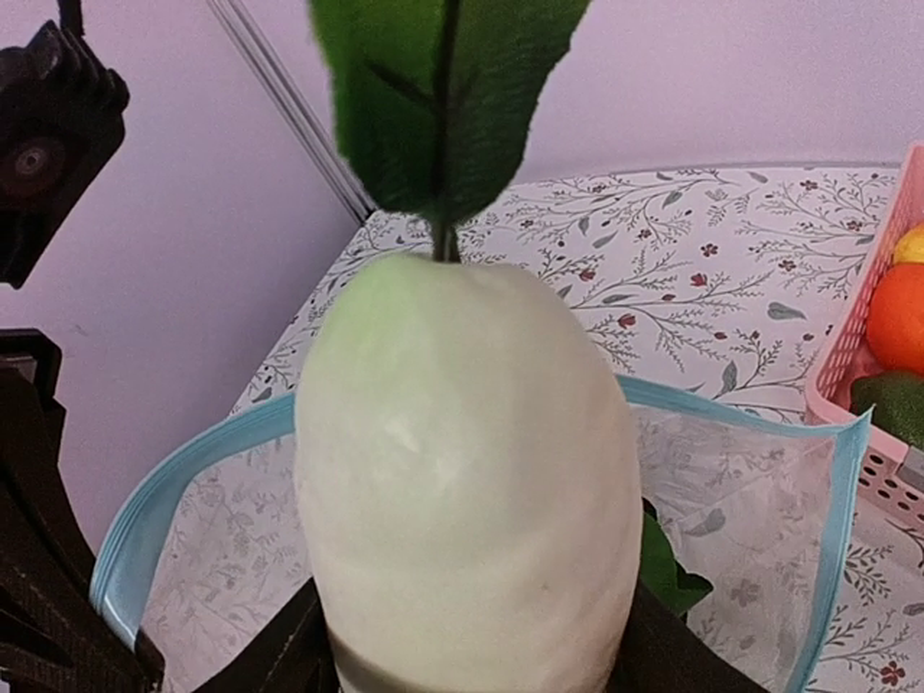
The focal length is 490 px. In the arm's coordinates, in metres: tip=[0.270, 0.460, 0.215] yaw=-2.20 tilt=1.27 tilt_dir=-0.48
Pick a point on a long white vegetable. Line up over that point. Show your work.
Long white vegetable: at (467, 465)
Where the gripper would land: (470, 596)
Offset right in the picture ≈ 0.023 m
Offset up in the picture ≈ -0.001 m
Picture right, in the arm's axes = (cos(yaw), sin(yaw)) = (cos(-2.20), sin(-2.20)) = (-0.589, -0.808)
Picture up, in the arm's axes = (-sin(yaw), cos(yaw)) = (0.808, -0.589)
Move = offset right × picture right + offset up × picture up = 0.023 × (-0.589, -0.808) + (-0.001) × (0.808, -0.589) = (-0.014, -0.018) m
Goal = tip + move = (0.270, 0.460) + (-0.014, -0.018) = (0.256, 0.442) m
Length of the move = √((-0.014)² + (-0.018)²) = 0.023 m
Lined up already (within 0.02 m)? 0.023 ≥ 0.02, so no
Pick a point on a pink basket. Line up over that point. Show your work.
Pink basket: at (845, 342)
Where the gripper would land: (470, 596)
Offset right in the picture ≈ 0.174 m
Offset up in the picture ≈ 0.130 m
Picture right, in the arm's axes = (cos(yaw), sin(yaw)) = (cos(-2.20), sin(-2.20)) = (-0.589, -0.808)
Picture up, in the arm's axes = (-sin(yaw), cos(yaw)) = (0.808, -0.589)
Move = offset right × picture right + offset up × picture up = 0.174 × (-0.589, -0.808) + 0.130 × (0.808, -0.589) = (0.003, -0.217) m
Goal = tip + move = (0.270, 0.460) + (0.003, -0.217) = (0.273, 0.243) m
Length of the move = √(0.003² + (-0.217)²) = 0.217 m
Lined up already (within 0.02 m)? 0.217 ≥ 0.02, so no
